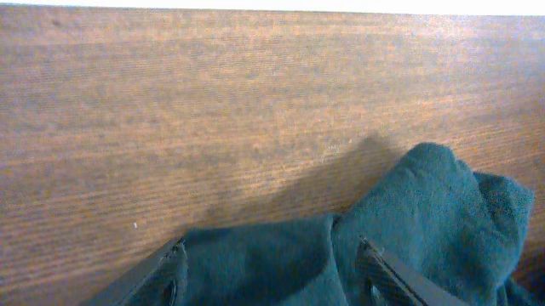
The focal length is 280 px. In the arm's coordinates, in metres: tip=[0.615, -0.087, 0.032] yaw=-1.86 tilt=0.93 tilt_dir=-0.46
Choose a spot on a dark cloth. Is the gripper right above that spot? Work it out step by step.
Dark cloth: pixel (444, 212)
Going straight down, the gripper lands at: (255, 258)
Gap right in the picture ≈ 0.094 m
Gap up in the picture ≈ 0.023 m
Picture right, in the arm's axes = (cos(yaw), sin(yaw)) = (cos(-1.86), sin(-1.86)) = (-0.285, -0.958)
Picture up, in the arm's axes = (-sin(yaw), cos(yaw)) = (0.958, -0.285)
Move = gap right · picture right + gap up · picture up = 0.094 · (-0.285, -0.958) + 0.023 · (0.958, -0.285) = (-0.005, -0.097) m
Goal = tip + move = (0.615, -0.087) + (-0.005, -0.097) = (0.610, -0.184) m
Distance to move = √((-0.005)² + (-0.097)²) = 0.097 m
Lined up (within 0.02 m)? 0.097 ≥ 0.02, so no
